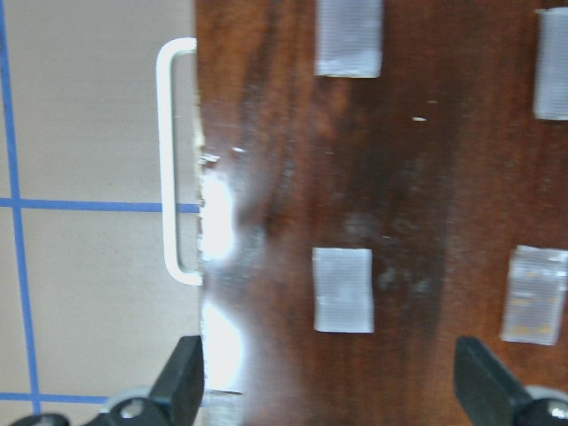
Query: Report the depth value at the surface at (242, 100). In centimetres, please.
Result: Roughly 22.8 cm from the viewpoint.
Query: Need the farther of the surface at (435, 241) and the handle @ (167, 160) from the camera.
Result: It's the handle @ (167, 160).
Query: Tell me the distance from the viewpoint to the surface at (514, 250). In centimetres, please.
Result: It's 24.3 cm away.
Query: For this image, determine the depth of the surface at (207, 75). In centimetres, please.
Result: 22.6 cm or so.
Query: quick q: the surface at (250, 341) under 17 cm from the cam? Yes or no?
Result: No
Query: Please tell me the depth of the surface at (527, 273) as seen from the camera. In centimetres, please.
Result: 24.5 cm.
